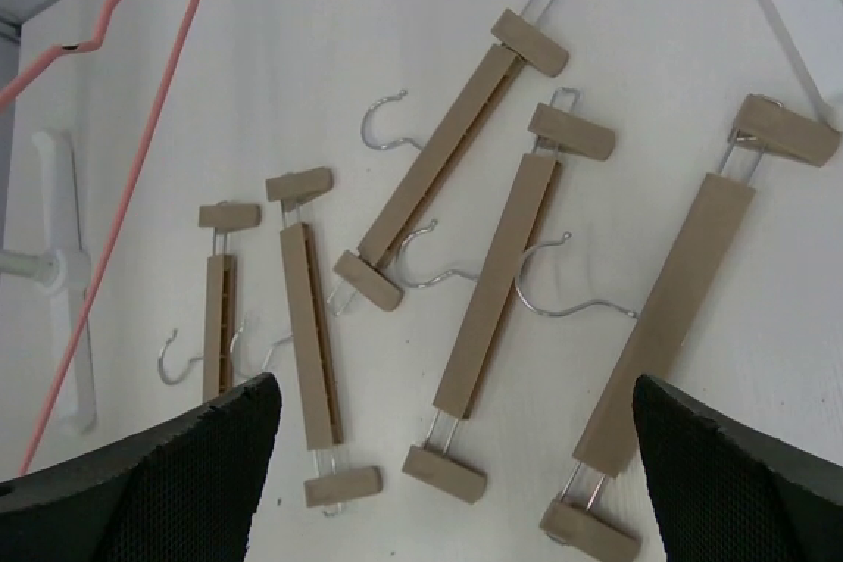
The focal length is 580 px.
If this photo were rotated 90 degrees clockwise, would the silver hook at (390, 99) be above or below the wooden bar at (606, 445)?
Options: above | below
above
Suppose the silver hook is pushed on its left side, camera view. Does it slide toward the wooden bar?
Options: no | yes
yes
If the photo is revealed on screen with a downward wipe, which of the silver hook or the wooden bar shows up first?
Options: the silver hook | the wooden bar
the silver hook
